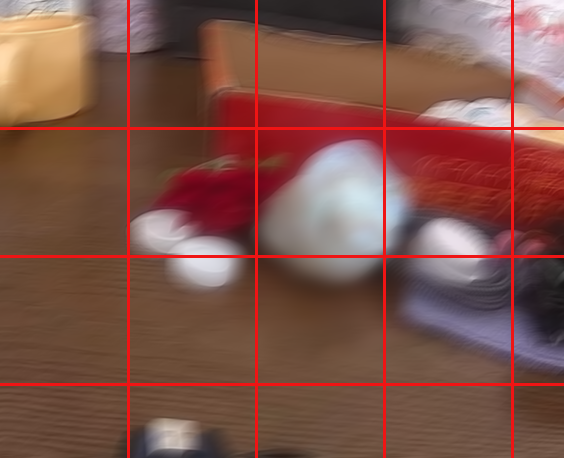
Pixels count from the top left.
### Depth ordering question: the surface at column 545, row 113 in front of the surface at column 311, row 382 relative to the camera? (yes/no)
No.

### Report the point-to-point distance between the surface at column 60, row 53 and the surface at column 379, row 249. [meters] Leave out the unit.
0.297

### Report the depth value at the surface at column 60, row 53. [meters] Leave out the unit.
0.393

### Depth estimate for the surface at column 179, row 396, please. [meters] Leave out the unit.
0.194

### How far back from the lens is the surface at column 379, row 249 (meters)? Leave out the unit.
0.243

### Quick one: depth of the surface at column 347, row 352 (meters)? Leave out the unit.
0.231

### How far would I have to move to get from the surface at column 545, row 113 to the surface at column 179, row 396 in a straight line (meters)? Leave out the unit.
0.456

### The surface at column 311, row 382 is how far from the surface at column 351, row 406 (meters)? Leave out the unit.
0.019

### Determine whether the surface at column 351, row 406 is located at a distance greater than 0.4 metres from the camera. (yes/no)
No.

